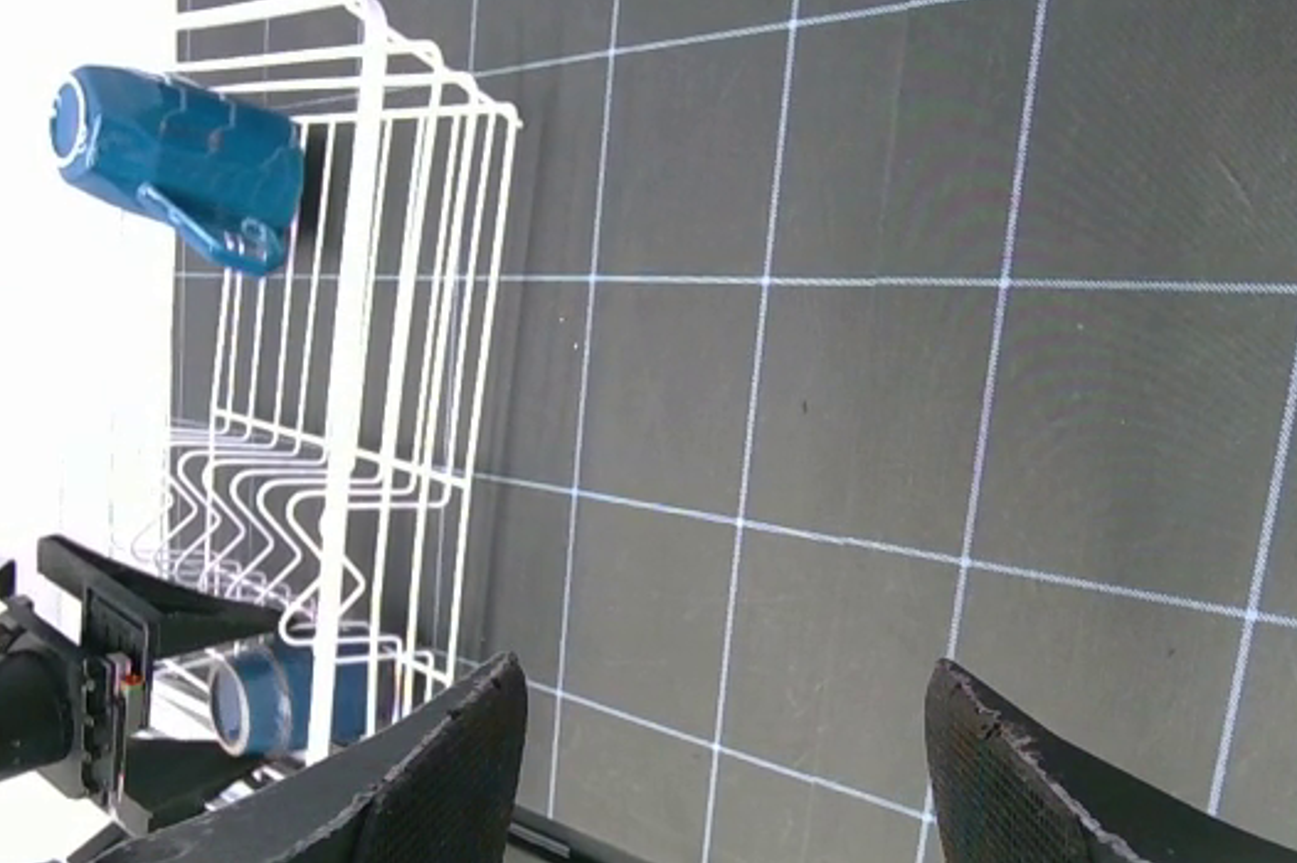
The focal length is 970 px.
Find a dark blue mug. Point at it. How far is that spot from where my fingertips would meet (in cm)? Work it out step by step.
Where the fingertips would meet: at (722, 678), depth ≈ 14.9 cm
Dark blue mug: at (176, 154), depth ≈ 52.7 cm
Forward = object depth − fingertip depth = 52.7 − 14.9 = 37.8 cm
Right of the fingertips ≈ -30.8 cm
Down from the fingertips ≈ -24.2 cm
Distance = √(forward² + right² + down²) = √(37.8² + (-30.8)² + (-24.2)²) = 54.4 cm
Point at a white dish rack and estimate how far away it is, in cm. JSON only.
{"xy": [356, 371], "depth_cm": 42.4}
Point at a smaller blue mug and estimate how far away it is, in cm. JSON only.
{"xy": [262, 684], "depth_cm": 51.6}
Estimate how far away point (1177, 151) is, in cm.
33.1
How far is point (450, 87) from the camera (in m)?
0.53
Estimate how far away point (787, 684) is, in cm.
43.7
